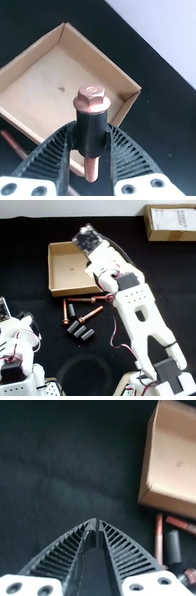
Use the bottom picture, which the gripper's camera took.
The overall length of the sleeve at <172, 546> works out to 3.3 cm.
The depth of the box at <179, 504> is 20.4 cm.
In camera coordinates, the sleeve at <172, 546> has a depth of 19.6 cm.
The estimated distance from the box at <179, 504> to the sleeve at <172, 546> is 4.6 cm.
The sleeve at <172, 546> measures 1.7 cm across.
